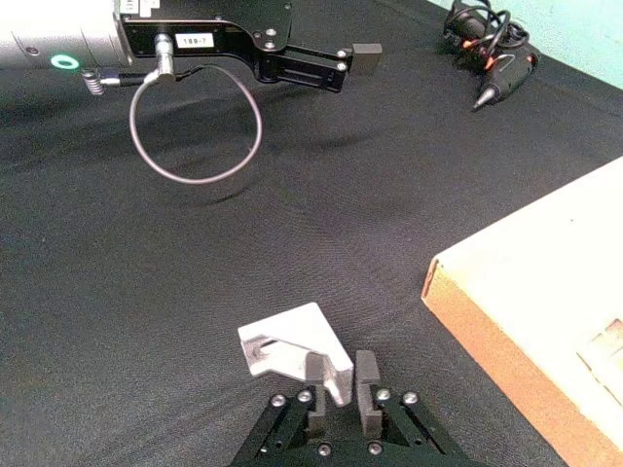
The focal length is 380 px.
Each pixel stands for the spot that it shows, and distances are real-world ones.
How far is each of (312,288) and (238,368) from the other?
0.206ft

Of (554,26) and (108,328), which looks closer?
(108,328)

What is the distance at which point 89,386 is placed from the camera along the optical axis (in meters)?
0.195

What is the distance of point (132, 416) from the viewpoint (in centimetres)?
18.5

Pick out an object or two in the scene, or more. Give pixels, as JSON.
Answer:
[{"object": "angle iron", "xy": [289, 343]}]

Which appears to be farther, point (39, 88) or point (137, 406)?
point (39, 88)

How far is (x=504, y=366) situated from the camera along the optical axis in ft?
0.590

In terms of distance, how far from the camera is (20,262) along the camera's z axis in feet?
0.814

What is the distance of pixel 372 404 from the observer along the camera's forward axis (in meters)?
0.133

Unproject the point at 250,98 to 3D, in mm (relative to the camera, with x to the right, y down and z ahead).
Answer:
(-41, -94, 264)

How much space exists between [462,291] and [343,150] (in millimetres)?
174

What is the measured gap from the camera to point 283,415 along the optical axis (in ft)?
0.417

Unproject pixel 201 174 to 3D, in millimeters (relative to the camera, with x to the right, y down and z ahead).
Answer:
(-86, -47, 302)

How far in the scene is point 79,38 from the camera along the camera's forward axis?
204 millimetres

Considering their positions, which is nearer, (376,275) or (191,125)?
(376,275)

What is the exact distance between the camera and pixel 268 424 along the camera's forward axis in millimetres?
122

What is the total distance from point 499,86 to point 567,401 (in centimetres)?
29.6

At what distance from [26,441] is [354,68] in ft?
0.861
